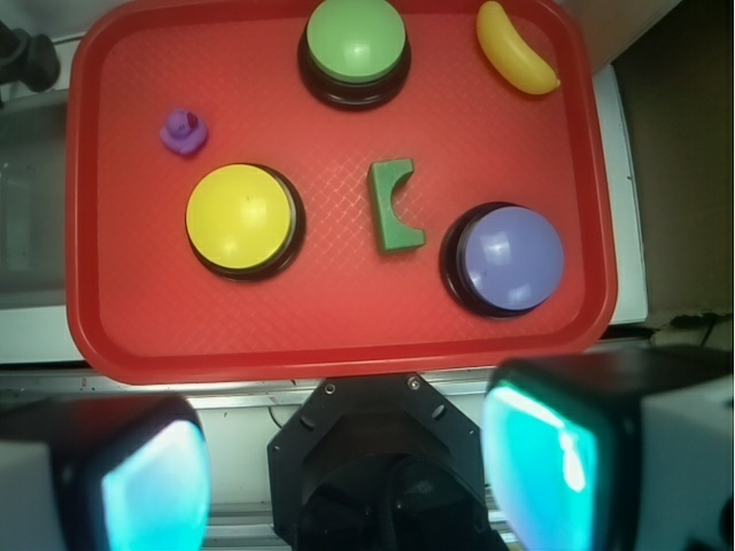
1. Report the depth value at the red tray near (346, 357). Answer in cm. (Use "unknown" if it's out of view.)
Approx. 26.9 cm.
2. I'd like the distance from the camera to point (319, 327). Answer in cm.
Approx. 28.1 cm.
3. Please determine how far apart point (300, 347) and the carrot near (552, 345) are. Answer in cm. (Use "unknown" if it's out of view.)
unknown
4. Please report the distance between the lens and point (47, 74). Answer in cm.
Approx. 27.8 cm.
